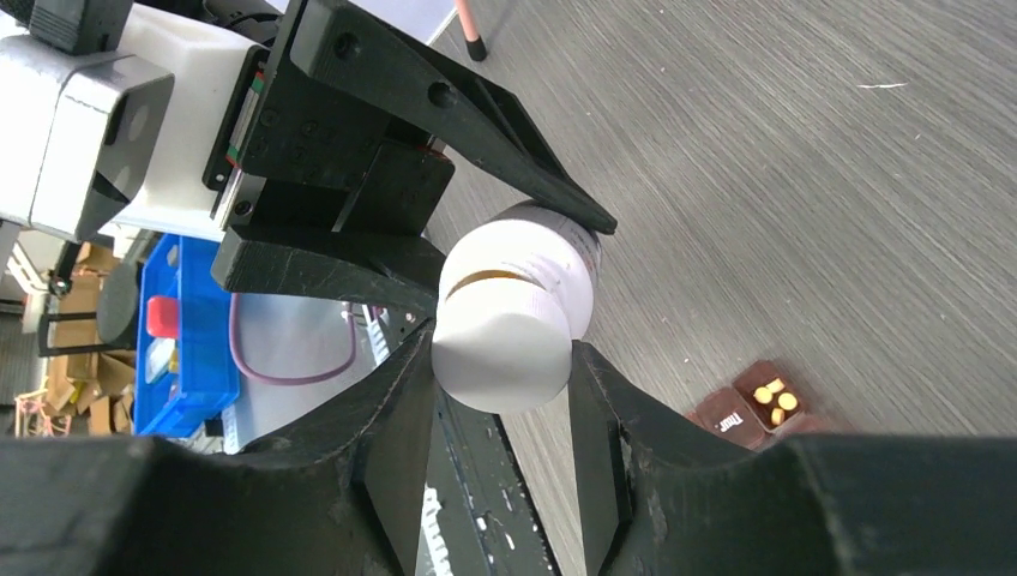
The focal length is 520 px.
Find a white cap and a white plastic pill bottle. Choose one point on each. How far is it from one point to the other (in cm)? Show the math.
White cap: at (503, 336), depth ≈ 13.4 cm
White plastic pill bottle: at (517, 285), depth ≈ 13.6 cm
Difference across the image ≈ 1.4 cm
Depth difference = 13.6 − 13.4 = 0.2 cm
Straight-line distance = √(difference across the image² + depth difference²) = √(1.4² + 0.2²) = 1.4 cm
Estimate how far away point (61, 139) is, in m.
0.11
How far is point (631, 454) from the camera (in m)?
0.07
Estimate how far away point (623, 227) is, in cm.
42.5
